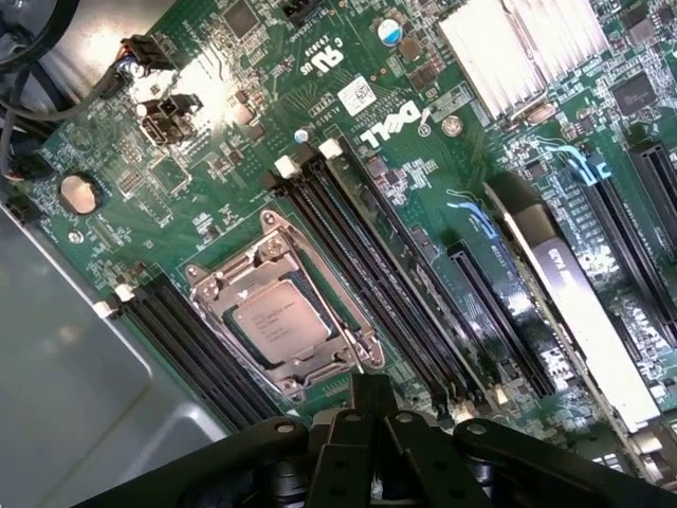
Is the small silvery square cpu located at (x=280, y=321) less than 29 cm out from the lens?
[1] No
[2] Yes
2
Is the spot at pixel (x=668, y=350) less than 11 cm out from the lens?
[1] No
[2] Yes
1
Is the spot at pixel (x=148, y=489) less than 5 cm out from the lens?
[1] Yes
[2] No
2
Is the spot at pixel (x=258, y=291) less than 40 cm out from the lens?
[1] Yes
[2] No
1
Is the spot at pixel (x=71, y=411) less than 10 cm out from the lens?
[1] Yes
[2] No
2
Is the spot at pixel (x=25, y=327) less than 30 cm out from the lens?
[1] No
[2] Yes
2
